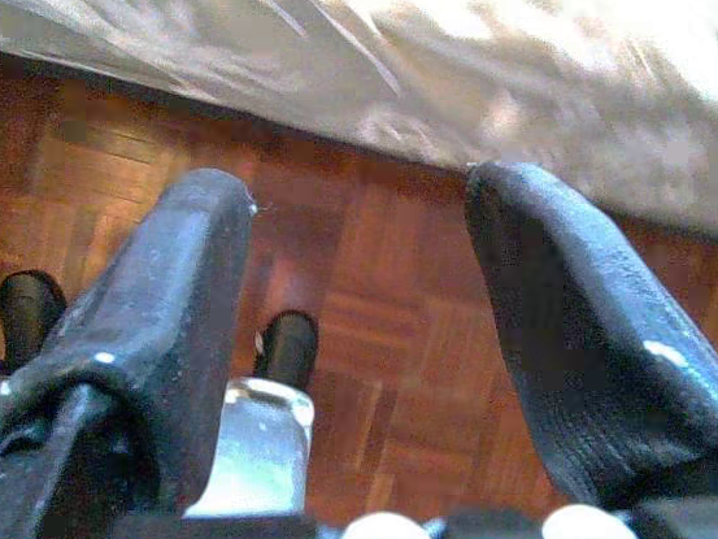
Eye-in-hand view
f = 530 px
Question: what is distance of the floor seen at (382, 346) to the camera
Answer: I'd estimate 70.5 centimetres.

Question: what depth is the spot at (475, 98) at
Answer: The spot at (475, 98) sits about 32.6 centimetres away.

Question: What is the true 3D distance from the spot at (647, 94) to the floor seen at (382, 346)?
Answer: Close to 47.0 centimetres.

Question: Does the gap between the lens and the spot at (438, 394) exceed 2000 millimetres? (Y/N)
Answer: N

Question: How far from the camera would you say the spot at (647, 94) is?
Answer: Roughly 30.7 centimetres from the viewpoint.

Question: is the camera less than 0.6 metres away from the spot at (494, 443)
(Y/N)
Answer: N

